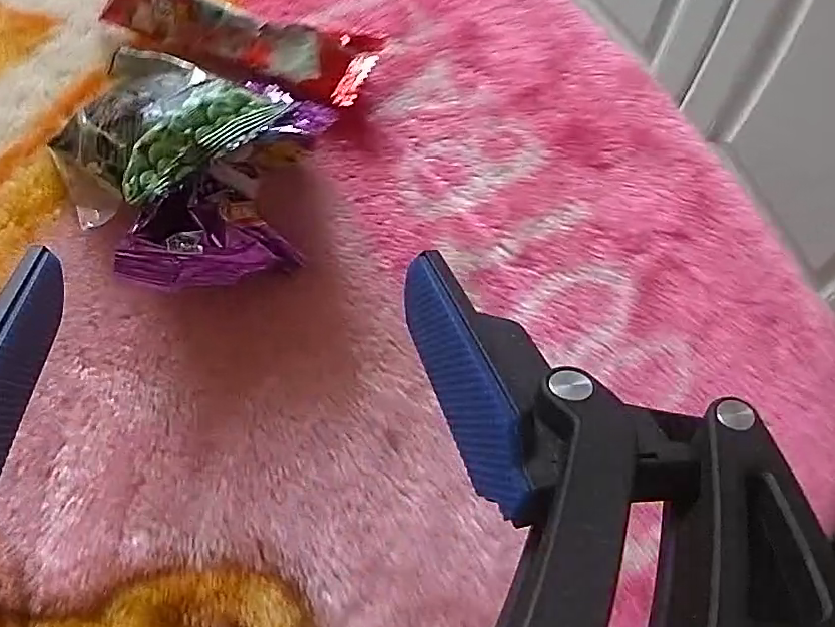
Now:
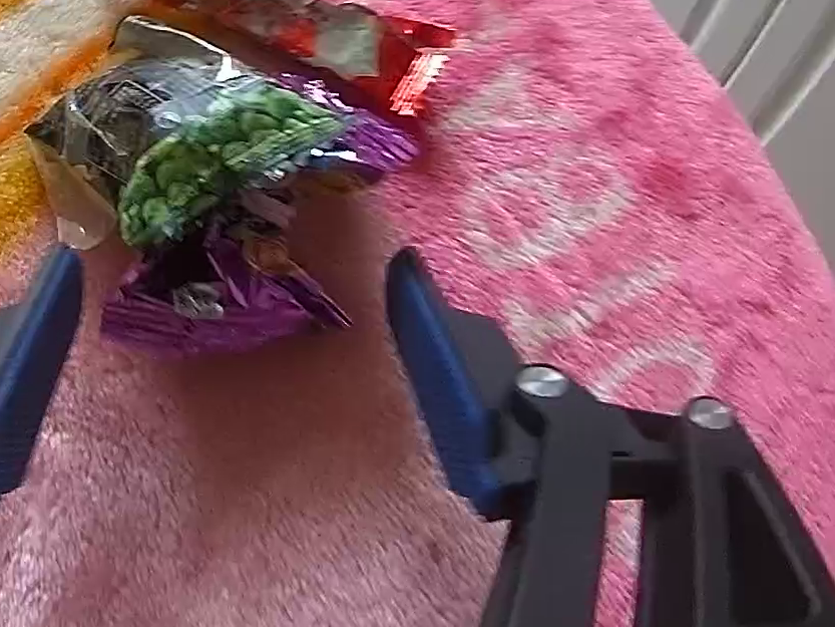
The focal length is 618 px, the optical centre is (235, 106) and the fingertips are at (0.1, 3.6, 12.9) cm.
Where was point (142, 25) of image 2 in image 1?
[132, 54]
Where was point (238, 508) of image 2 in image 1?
[230, 413]
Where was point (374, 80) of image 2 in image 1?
[317, 82]
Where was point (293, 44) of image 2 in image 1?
[252, 60]
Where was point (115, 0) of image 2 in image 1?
[111, 39]
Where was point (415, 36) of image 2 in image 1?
[351, 45]
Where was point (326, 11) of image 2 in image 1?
[277, 32]
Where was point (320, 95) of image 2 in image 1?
[274, 96]
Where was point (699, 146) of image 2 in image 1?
[610, 109]
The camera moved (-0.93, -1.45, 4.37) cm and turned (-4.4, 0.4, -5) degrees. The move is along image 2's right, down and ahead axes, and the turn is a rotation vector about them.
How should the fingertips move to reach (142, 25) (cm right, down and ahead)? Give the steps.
Same point in image 1: (132, 54)
Lens distortion: small
With the camera's turn undone = (132, 54) rotated by (4.4, -0.4, 5) degrees = (134, -3)
Shift in y = -3 − 25 = -28 px
Pixels from centre = -3 − 106 = -109 px
Depth = (focal length × move down − pixels from centre × move ahead) / shift = (618 × (-1.45) − (-109) × 4.37) / (-28) = (-896.1 − (-476.33)) / (-28) = -419.77 / (-28) = 15.0 cm
Right of the camera = (x − centre x) × depth / focal length = (142 − 235) × 15.0 / 618 = -2.3 cm
Down from the camera = (y − centre y) × depth / focal length = (25 − 106) × 15.0 / 618 = -2.0 cm
Offset = (right, down, depth) − fingertips = (-2.3, -2.0, 15.0) − (0.1, 3.6, 12.9) = (-2.4, -5.6, 2.1) cm
Would the fingertips close on that exact spot? no
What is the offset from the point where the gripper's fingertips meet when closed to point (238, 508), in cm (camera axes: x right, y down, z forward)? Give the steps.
Same point in image 1: (230, 413)
Lens distortion: too large to triangulate
Depth by eye ≈ 10.5 cm
Right of the camera ≈ 0.1 cm
Down from the camera ≈ 8.1 cm
Offset = (right, down, depth) − fingertips = (0.1, 8.1, 10.5) − (0.1, 3.6, 12.9) = (0.0, 4.5, -2.4) cm
Would the fingertips close on that exact spot? no
